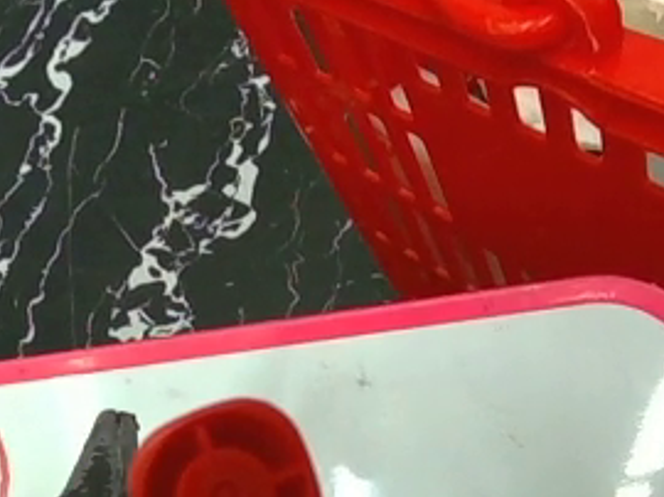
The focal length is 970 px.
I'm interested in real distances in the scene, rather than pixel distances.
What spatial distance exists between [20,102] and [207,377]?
41.5 centimetres

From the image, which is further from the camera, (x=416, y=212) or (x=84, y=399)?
(x=416, y=212)

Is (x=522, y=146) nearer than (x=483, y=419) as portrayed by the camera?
No

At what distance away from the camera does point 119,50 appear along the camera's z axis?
0.595 m

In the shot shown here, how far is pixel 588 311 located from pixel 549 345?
11mm

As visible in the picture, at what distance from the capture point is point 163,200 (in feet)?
1.688

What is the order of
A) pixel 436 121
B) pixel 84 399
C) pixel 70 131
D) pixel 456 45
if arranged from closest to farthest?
pixel 456 45 → pixel 84 399 → pixel 436 121 → pixel 70 131

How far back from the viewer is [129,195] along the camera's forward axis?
1.716ft

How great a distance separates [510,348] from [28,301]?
34.3 cm

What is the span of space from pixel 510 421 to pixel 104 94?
1.380ft

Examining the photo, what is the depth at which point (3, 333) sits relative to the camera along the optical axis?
486 mm

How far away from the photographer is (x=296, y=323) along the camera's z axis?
225 millimetres

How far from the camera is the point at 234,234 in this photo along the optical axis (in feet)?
1.606

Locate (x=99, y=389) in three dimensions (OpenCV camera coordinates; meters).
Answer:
(-0.058, 0.035, 0.232)

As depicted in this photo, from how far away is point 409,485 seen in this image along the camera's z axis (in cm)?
22.0

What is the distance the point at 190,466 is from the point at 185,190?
450mm

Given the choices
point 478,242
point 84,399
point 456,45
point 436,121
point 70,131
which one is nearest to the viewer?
point 456,45

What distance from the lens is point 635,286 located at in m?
0.212

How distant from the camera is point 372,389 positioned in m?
0.221

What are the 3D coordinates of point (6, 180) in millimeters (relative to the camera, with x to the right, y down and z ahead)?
(-192, -40, 552)

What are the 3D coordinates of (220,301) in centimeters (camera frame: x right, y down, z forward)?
(-5.5, 2.6, 46.7)

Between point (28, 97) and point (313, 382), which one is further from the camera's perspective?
point (28, 97)

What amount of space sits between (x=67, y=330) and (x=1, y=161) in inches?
5.60
